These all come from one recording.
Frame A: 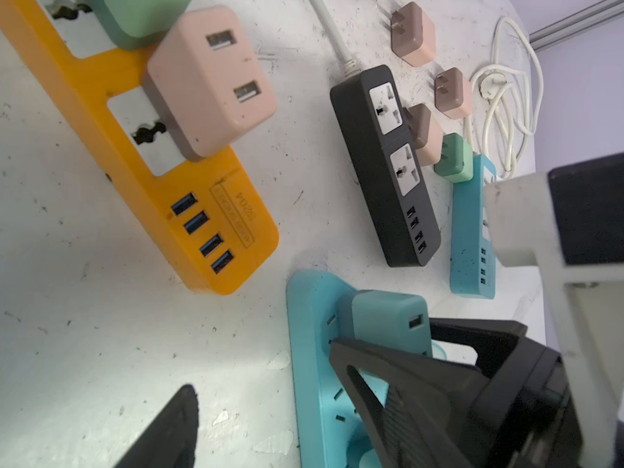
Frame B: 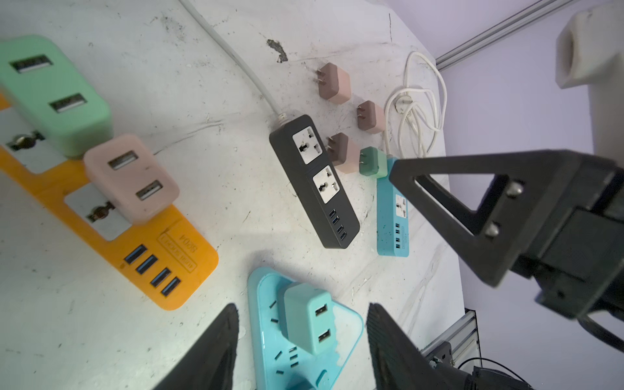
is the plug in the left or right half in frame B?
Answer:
left
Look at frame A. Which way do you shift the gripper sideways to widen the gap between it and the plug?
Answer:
right
